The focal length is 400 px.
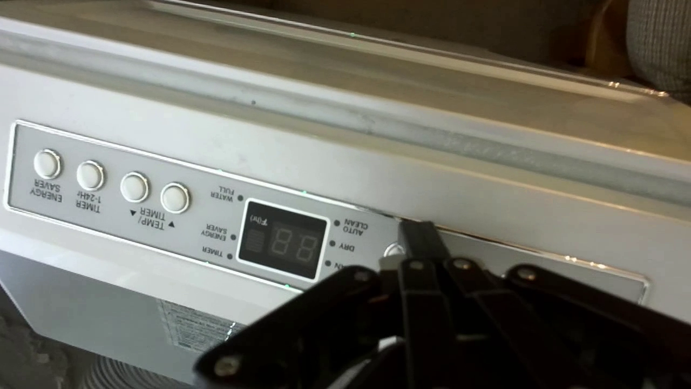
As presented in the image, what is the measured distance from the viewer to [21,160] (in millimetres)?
210

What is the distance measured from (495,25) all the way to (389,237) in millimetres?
867

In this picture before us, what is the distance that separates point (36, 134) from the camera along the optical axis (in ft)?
0.679

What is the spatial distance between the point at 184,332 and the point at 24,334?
3.962ft

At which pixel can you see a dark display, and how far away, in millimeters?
[284, 239], 191 millimeters

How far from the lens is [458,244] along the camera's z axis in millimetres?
178

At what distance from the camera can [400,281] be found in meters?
0.121

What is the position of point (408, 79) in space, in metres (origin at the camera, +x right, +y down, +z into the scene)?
(0.034, -0.068, 0.228)

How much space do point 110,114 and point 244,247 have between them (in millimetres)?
95

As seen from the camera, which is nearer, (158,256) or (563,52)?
(158,256)

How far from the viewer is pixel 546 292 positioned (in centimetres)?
11.2

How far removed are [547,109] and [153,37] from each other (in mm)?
220

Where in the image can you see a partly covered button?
(394, 249)

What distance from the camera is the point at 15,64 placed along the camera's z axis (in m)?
0.210

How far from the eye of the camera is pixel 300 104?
19.7 centimetres

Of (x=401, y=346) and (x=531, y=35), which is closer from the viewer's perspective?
(x=401, y=346)

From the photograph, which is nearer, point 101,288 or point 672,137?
point 672,137

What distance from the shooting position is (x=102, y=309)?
268 millimetres

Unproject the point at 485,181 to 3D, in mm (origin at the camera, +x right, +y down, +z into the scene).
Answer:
(60, -7, 174)
